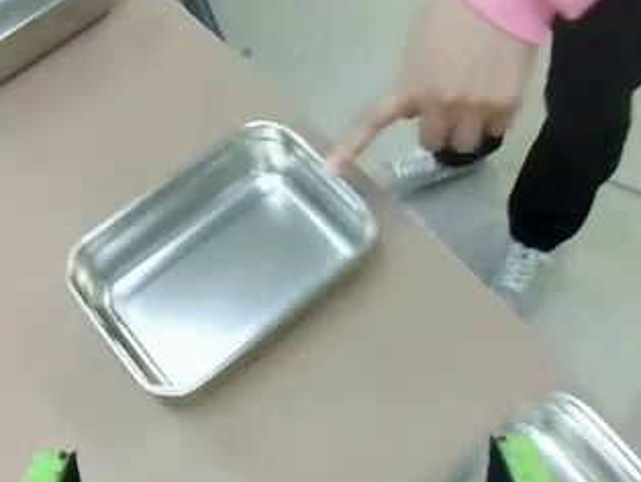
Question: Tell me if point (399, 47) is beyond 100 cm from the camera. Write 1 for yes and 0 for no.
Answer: 1

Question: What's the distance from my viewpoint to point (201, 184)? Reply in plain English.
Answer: From where the picture was taken, point (201, 184) is about 51.0 cm away.

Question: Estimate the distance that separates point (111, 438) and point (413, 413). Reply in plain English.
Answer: The distance separating point (111, 438) and point (413, 413) is roughly 20.0 cm.

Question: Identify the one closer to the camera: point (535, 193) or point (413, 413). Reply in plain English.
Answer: In the comparison between point (535, 193) and point (413, 413), the closer to the camera is point (413, 413).

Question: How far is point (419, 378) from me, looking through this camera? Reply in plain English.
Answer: Along the camera's viewing axis, point (419, 378) is 47.9 cm out.

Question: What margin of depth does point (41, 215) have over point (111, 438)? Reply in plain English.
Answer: Point (41, 215) is more remote from the camera than point (111, 438) by 7.8 cm.

